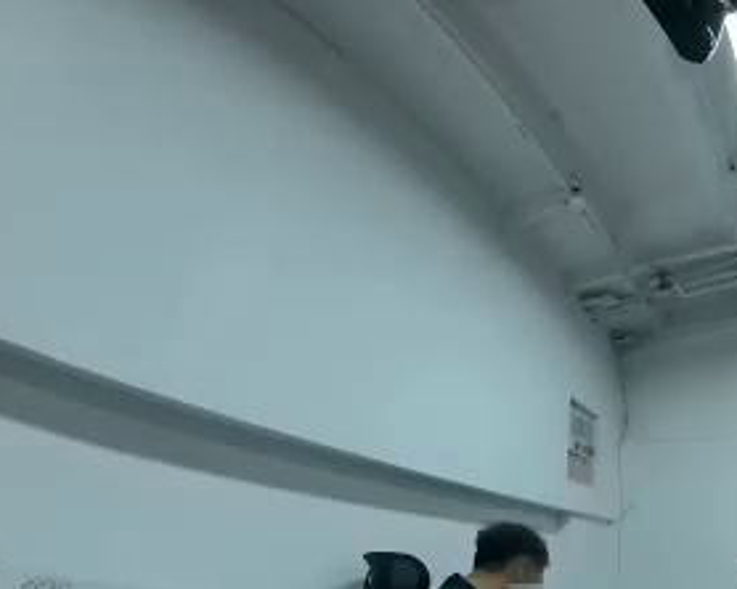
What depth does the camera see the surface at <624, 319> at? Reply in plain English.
The camera is 2.84 m from the surface at <624, 319>.

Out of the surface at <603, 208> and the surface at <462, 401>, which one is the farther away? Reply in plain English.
It would be the surface at <603, 208>.

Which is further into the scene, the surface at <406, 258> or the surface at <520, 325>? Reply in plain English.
That would be the surface at <520, 325>.

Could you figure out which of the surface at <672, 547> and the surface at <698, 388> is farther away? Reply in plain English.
The surface at <698, 388>.

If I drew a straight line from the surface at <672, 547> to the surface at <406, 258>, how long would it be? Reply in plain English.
Roughly 2.59 m in a straight line.

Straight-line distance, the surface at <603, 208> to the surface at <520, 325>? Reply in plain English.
That's roughly 0.95 m.

